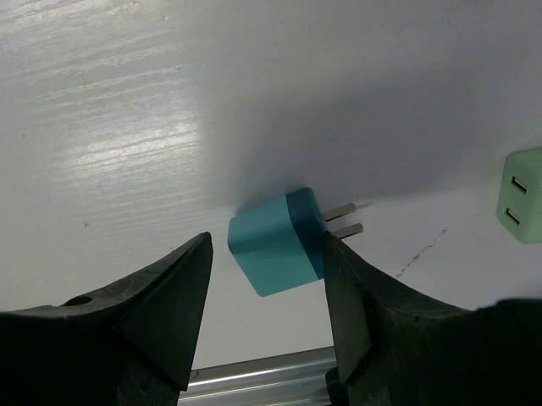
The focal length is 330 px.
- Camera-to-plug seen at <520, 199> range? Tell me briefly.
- Roughly 15.5 centimeters from the viewpoint.
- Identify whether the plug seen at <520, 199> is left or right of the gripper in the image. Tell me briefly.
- It's right for the plug seen at <520, 199>.
